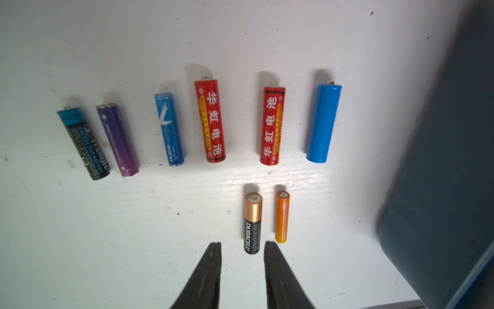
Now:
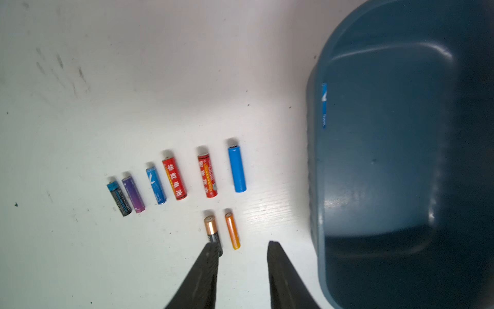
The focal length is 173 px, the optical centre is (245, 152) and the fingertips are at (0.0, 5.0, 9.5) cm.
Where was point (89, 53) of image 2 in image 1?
out of view
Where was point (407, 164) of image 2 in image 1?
out of view
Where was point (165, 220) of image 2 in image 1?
[175, 193]
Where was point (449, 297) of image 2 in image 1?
out of view
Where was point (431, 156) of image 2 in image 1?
out of view
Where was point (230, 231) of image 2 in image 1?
[279, 217]
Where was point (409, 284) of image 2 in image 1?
out of view
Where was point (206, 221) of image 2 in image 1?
[249, 200]
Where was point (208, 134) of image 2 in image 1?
[287, 52]
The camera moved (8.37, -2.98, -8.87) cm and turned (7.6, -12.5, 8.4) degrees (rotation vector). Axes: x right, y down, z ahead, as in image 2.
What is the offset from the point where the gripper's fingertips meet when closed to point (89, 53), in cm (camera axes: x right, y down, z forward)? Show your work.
Same point in image 1: out of view, so can't triangulate
Estimated depth ≈ 18.4 cm
Right of the camera ≈ -16.6 cm
Down from the camera ≈ -9.9 cm
Offset = (right, down, depth) - fingertips = (-16.6, -9.9, 18.4) - (0.0, 5.0, 9.5) = (-16.6, -14.9, 8.9) cm
Between the fingers? no
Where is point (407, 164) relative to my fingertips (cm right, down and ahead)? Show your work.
Same point in image 1: out of view, so can't triangulate
Estimated depth ≈ 18.7 cm
Right of the camera ≈ 17.7 cm
Down from the camera ≈ 1.2 cm
Offset = (right, down, depth) - fingertips = (17.7, 1.2, 18.7) - (0.0, 5.0, 9.5) = (17.7, -3.8, 9.2) cm
Between the fingers? no
